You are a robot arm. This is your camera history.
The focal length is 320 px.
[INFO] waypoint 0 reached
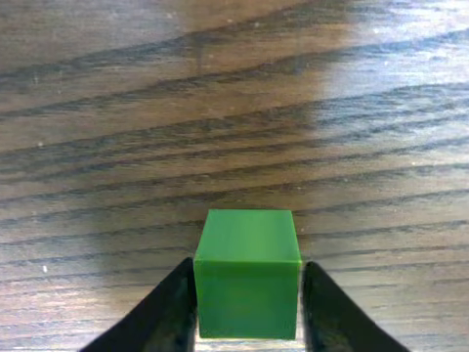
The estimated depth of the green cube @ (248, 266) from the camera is 7.7 centimetres.
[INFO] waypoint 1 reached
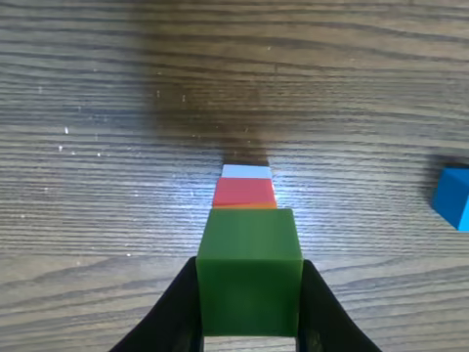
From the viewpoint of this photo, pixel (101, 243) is 20.0 centimetres away.
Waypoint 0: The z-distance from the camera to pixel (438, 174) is 9.2 centimetres.
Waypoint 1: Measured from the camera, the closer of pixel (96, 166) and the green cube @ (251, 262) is the green cube @ (251, 262).
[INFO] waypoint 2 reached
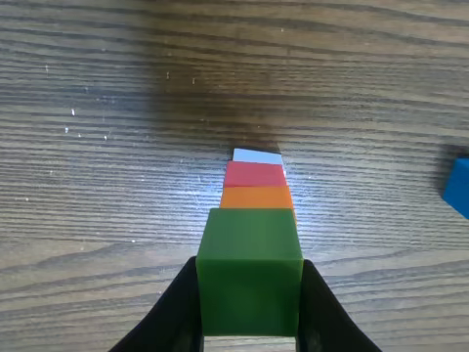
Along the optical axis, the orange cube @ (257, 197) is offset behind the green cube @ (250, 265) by 3.3 centimetres.
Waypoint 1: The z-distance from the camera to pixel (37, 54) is 16.3 centimetres.
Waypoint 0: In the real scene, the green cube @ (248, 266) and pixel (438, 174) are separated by 6.3 centimetres, point to point.
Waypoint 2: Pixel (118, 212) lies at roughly 19.2 centimetres from the camera.
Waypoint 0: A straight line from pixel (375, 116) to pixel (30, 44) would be 9.5 centimetres long.
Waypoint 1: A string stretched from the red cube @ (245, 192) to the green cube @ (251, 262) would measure 6.0 centimetres.
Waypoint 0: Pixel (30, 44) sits 8.7 centimetres from the camera.
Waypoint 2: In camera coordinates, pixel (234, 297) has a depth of 8.7 centimetres.
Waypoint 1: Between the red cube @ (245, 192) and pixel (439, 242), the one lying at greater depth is pixel (439, 242).
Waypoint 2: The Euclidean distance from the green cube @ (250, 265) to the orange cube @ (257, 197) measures 3.7 centimetres.
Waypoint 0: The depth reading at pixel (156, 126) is 9.3 centimetres.
